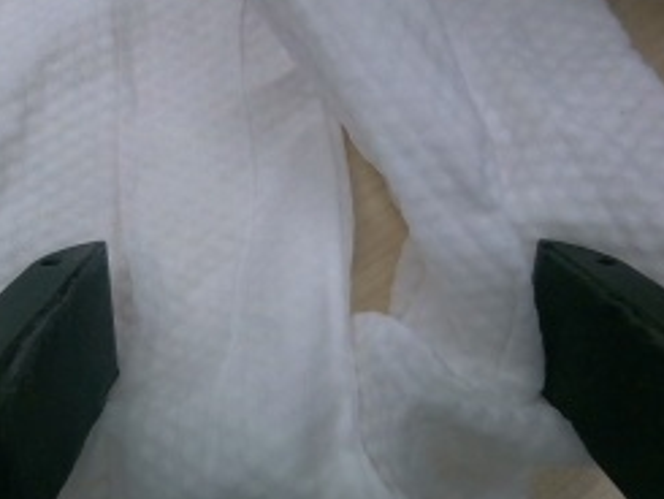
- pixel (66, 20) z-depth: 4.0 inches
- pixel (258, 302) distance to camera: 3.8 inches
- distance pixel (451, 446) to pixel (467, 402): 0.3 inches
- farther item, pixel (651, 107) vs pixel (451, 446): pixel (651, 107)
